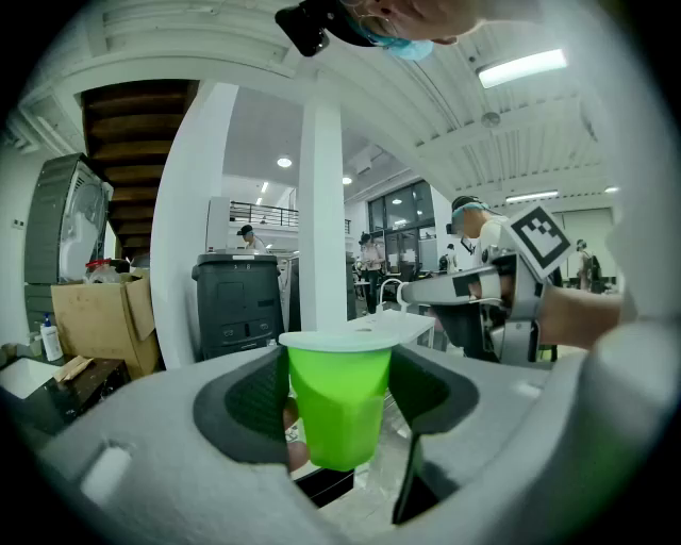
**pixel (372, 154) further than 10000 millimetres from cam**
no

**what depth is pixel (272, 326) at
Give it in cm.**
103.5

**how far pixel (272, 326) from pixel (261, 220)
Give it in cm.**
528.0

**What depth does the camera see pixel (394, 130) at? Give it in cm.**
141.8

